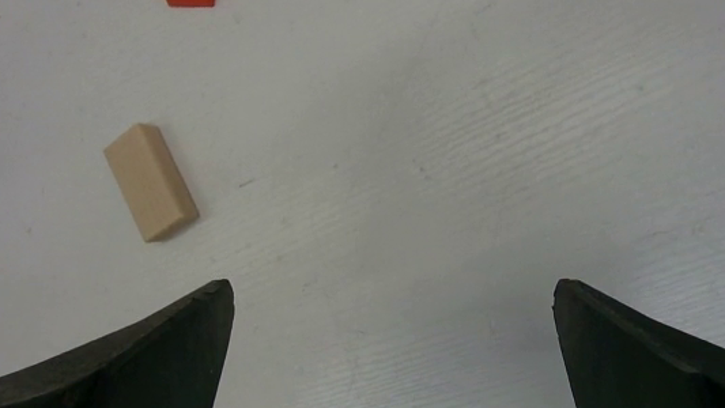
### Does the tan block seen at (147, 174) span more than 8 centimetres in width? Answer in JSON.
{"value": false}

### Does the tan block seen at (147, 174) need to be pushed right or left to be horizontally centred in the photo? Answer in JSON.
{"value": "right"}

